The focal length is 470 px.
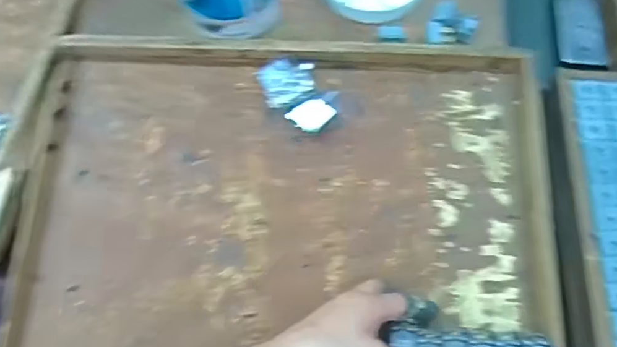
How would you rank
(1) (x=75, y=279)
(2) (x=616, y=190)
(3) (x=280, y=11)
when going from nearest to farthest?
(2) (x=616, y=190), (1) (x=75, y=279), (3) (x=280, y=11)

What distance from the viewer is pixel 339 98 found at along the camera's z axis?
480 mm

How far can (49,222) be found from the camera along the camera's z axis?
487mm

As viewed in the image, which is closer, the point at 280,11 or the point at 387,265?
the point at 387,265

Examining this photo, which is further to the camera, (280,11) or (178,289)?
(280,11)

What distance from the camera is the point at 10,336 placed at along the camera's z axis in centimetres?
46.0

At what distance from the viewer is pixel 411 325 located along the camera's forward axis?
409 mm

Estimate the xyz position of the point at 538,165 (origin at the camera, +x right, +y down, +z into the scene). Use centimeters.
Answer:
(22.4, -0.8, 43.6)

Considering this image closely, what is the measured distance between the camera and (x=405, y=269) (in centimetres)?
44.8

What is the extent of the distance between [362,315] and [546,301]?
180mm

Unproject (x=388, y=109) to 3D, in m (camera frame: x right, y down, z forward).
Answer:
(0.083, -0.065, 0.475)

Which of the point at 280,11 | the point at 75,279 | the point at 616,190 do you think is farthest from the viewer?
the point at 280,11

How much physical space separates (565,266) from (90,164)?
476mm

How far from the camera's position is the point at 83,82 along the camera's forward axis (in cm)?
51.2

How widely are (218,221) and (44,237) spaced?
161mm

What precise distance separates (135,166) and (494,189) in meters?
0.36

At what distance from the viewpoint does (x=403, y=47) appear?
488mm

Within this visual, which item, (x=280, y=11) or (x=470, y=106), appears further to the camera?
(x=280, y=11)

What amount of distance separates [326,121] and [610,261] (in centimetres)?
29.3

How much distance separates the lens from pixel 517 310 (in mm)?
428

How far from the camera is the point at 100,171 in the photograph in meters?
0.50

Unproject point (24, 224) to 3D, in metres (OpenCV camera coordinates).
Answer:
(-0.263, 0.048, 0.484)

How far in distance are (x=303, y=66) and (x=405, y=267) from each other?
228 millimetres
